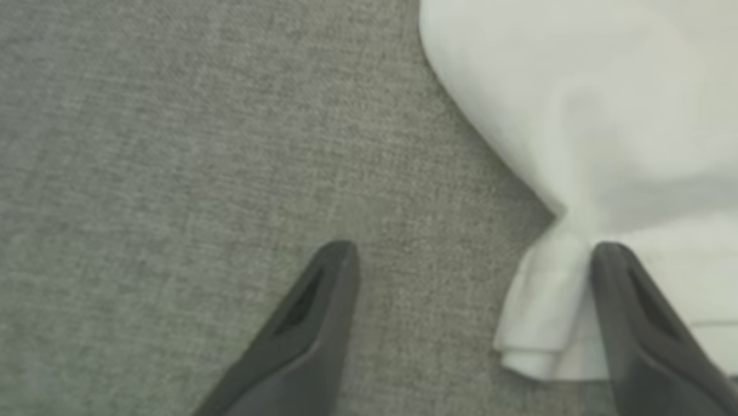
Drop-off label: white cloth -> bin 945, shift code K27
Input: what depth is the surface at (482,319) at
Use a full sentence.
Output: The z-distance from the camera to the surface at (482,319) is 9.8 centimetres.
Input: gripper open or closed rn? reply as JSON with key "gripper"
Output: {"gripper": "open"}
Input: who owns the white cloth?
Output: Can't tell who owns it from the photo.
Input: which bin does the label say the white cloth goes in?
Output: Bin 945
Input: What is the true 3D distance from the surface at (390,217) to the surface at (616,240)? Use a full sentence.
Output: Taking depth into account, the surface at (390,217) and the surface at (616,240) are 4.1 centimetres apart.
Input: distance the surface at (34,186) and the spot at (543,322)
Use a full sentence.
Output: The distance of the surface at (34,186) from the spot at (543,322) is about 9.1 centimetres.
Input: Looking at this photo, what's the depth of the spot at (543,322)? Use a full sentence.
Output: From the lens, the spot at (543,322) is about 9.4 centimetres away.
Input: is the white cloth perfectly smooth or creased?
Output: It's creased, with a pinched-in fold near the right finger.
